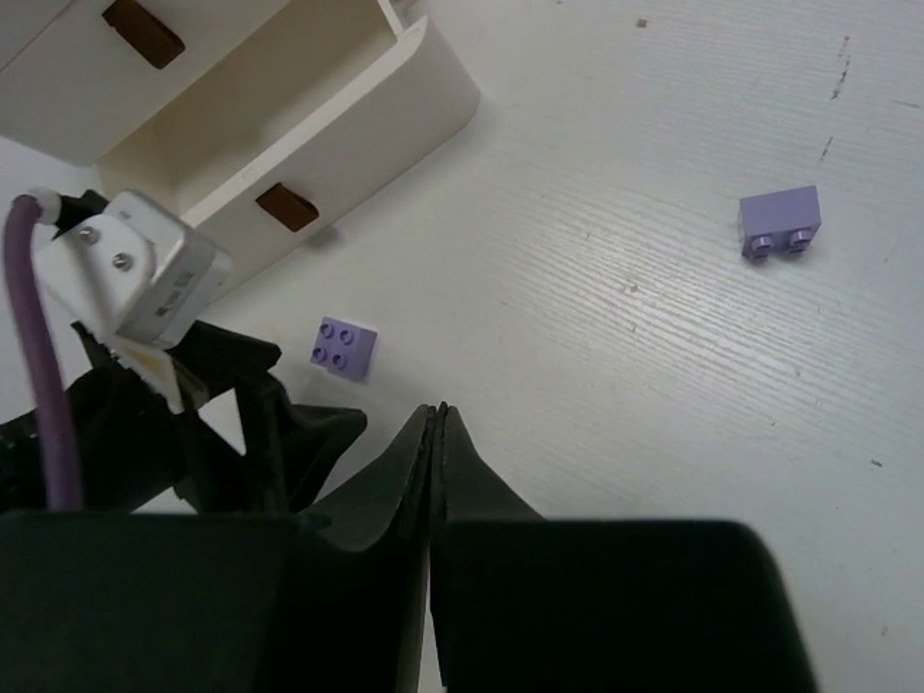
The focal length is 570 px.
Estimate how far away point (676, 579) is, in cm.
3.1
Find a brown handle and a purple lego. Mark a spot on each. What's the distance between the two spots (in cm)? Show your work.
Brown handle: pixel (280, 202), depth ~ 34.9 cm
Purple lego: pixel (777, 220), depth ~ 25.9 cm
Gap in the image plane ~ 26.0 cm
Depth gap = 34.9 - 25.9 = 9.0 cm
Distance = sqrt(gap in the image plane**2 + depth gap**2) = sqrt(26.0**2 + 9.0**2) = 27.5 cm
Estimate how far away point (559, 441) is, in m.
0.317
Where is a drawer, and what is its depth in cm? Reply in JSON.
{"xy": [78, 90], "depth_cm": 33.6}
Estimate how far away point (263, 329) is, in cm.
41.3
